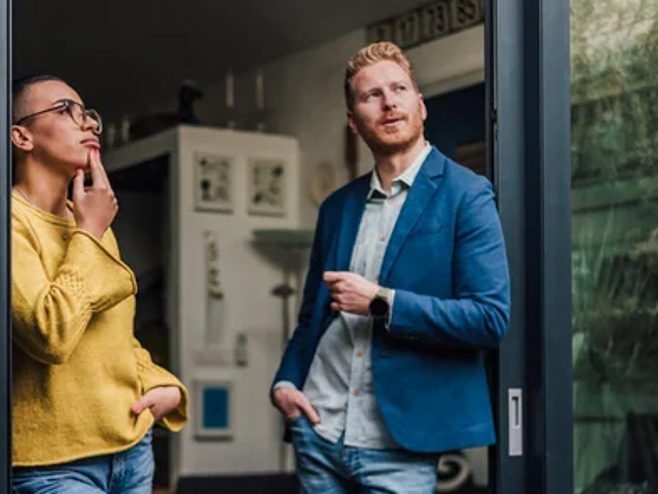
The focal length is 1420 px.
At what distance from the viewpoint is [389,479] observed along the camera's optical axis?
2828mm

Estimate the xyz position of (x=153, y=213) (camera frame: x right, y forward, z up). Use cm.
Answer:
(-91, 732, 17)

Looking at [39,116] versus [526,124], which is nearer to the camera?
[39,116]

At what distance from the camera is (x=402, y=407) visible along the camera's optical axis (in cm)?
282

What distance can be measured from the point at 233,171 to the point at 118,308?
14.6 ft

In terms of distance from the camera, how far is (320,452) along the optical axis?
9.59 ft

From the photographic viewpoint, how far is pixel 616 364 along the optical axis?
10.9 feet

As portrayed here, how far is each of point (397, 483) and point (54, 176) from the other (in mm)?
910

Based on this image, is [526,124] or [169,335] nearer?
[526,124]

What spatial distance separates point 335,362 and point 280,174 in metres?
4.10

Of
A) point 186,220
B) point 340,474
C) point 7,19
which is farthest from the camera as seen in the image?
point 186,220

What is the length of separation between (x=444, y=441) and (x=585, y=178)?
766 mm

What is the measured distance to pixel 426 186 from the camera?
9.53 feet

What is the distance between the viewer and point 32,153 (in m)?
2.54

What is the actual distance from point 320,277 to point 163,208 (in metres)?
4.26

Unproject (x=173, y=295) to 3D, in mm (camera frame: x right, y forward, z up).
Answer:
(-760, 6929, -237)

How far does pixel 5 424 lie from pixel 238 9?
4522 millimetres

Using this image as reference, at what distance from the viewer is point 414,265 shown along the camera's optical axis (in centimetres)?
290

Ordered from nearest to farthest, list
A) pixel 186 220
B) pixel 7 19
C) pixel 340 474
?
pixel 7 19
pixel 340 474
pixel 186 220

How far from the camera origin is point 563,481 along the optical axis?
9.77ft

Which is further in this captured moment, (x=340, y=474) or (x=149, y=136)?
(x=149, y=136)

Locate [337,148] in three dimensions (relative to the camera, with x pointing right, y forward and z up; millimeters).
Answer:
(39, 6652, 460)

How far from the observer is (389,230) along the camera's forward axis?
9.75 feet
